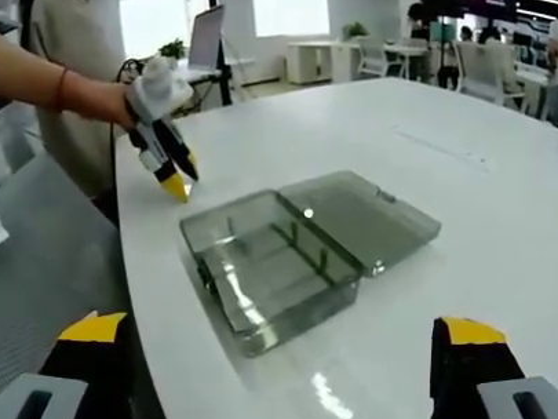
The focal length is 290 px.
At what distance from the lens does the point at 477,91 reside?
5.203 ft

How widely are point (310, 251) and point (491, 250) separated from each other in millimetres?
215

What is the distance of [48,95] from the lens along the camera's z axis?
11.26 inches

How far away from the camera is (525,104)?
1.43 metres

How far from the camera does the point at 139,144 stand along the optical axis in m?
0.36

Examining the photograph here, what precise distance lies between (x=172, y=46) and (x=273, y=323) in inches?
138.29

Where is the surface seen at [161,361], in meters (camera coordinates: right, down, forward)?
(-0.099, 0.131, 0.211)

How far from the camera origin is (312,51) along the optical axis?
436.2 cm

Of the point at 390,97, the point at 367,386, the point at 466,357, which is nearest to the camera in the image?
the point at 466,357

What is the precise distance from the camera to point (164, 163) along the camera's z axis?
1.233 ft

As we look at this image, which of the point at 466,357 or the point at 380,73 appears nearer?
the point at 466,357

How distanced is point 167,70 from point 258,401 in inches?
14.11

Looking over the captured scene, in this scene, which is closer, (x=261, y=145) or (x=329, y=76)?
(x=261, y=145)

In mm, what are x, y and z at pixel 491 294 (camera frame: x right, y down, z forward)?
(210, 88, 226)

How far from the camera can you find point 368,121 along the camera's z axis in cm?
65.5

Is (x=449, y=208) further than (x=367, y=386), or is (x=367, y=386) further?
(x=449, y=208)

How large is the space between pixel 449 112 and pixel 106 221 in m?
0.87

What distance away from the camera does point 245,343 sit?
0.20 m

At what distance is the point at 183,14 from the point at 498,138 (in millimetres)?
4868

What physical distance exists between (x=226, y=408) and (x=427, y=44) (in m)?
4.15

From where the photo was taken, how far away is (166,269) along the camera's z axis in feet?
1.00

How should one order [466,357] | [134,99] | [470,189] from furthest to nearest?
[470,189], [134,99], [466,357]

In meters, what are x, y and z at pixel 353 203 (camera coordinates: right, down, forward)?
(0.089, -0.007, 0.343)
